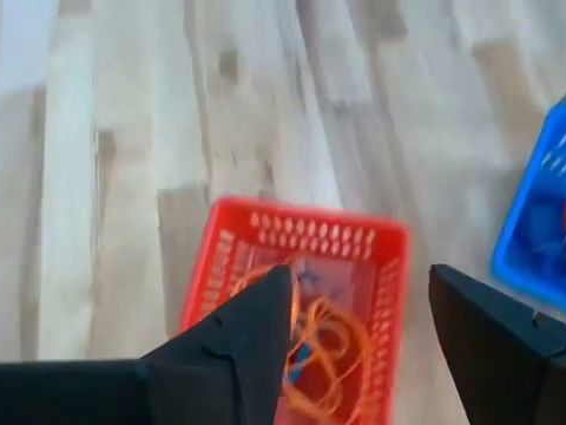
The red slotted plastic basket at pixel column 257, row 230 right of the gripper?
no
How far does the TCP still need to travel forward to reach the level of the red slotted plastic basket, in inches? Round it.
approximately 5in
